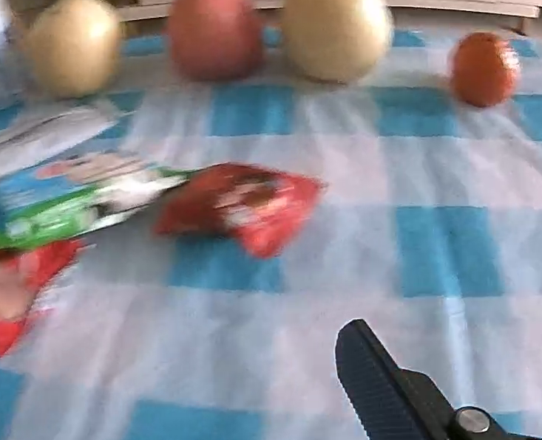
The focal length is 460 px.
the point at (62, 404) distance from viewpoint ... 17.2 cm
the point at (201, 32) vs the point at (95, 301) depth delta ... 8.5 cm
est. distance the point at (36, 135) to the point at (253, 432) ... 19.9 cm
